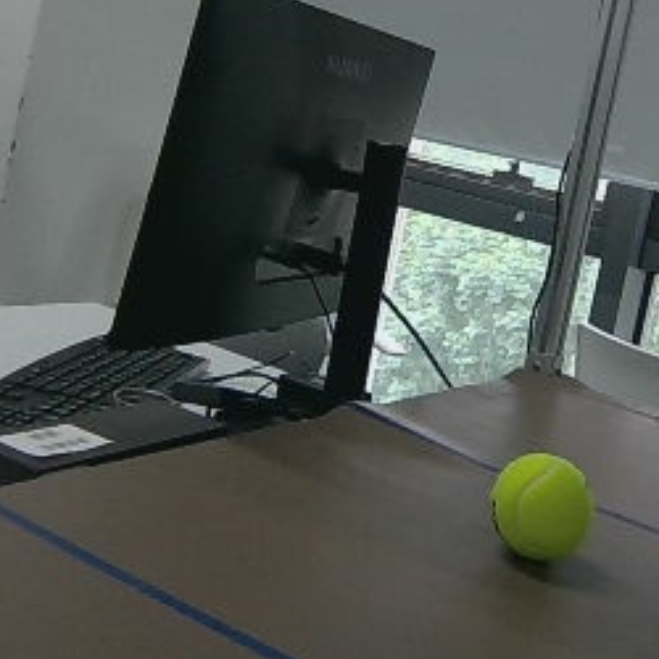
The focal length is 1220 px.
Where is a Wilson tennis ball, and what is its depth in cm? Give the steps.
Pixel: (539, 496)
Edge pixels: (541, 454), (541, 560)
Size in the image = 560 − 454 = 106 px
Real size ≈ 6.6 cm
Depth = focal length × real size ÷ size in the image = 1220 × 6.6 ÷ 106 = 76.0 cm
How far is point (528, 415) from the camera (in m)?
1.18
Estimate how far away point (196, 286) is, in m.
1.04
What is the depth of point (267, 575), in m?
0.69
